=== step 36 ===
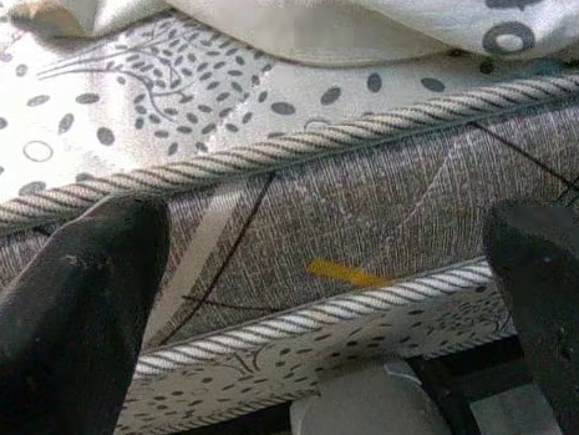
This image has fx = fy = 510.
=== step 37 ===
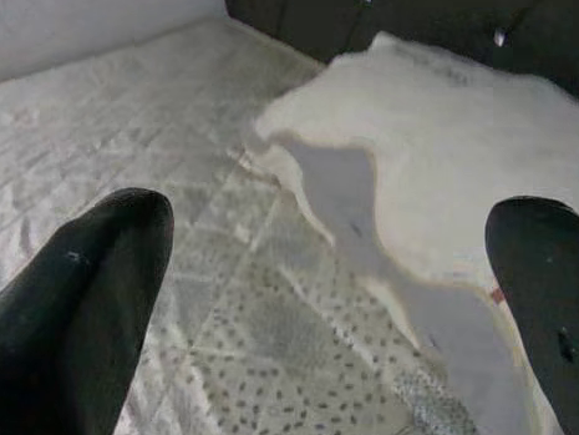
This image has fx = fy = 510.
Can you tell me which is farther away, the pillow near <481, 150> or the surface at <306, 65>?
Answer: the surface at <306, 65>
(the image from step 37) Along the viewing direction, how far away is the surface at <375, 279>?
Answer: 535 mm, roughly.
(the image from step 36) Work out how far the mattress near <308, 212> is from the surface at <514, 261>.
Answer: 85 mm or so.
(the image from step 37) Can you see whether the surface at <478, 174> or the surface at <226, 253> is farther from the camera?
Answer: The surface at <226, 253> is deeper.
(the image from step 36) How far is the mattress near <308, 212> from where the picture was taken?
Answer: Somewhere near 166 mm.
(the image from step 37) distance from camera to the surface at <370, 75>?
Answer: Somewhere near 622 mm.
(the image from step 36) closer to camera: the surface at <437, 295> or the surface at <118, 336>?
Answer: It looks like the surface at <118, 336> is nearer.
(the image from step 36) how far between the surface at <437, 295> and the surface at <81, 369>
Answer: I'd say 155 mm.
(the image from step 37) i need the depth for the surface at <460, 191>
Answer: Roughly 456 mm from the viewpoint.
